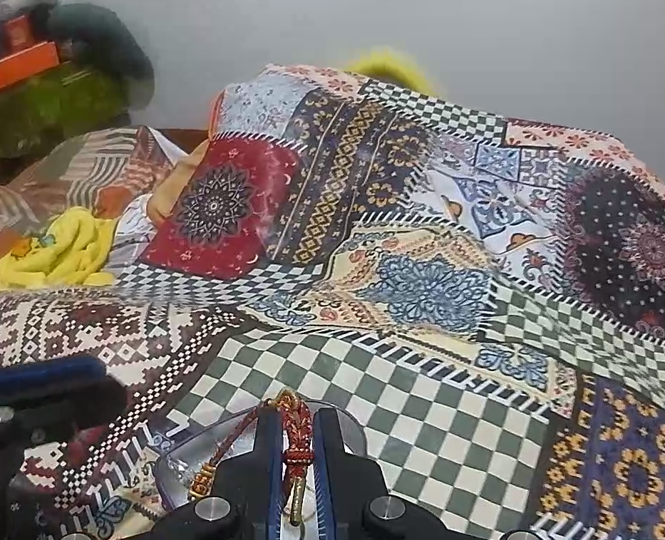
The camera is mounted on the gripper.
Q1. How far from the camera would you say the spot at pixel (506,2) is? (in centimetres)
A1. Approximately 101.8 centimetres.

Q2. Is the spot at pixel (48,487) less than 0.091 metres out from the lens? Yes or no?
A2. No

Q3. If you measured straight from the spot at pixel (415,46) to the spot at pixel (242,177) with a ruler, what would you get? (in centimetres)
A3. Best guess: 93.4 centimetres.

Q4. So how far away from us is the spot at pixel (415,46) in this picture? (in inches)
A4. It's 47.2 inches away.

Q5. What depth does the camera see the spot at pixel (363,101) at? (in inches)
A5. Estimated at 25.8 inches.

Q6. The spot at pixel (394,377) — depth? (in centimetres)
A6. Close to 25.6 centimetres.

